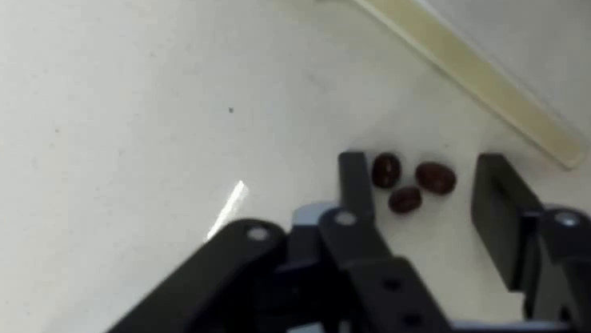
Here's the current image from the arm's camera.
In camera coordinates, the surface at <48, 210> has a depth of 17cm.
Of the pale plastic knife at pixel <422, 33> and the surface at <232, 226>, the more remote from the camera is the pale plastic knife at pixel <422, 33>.
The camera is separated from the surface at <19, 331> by 19cm.
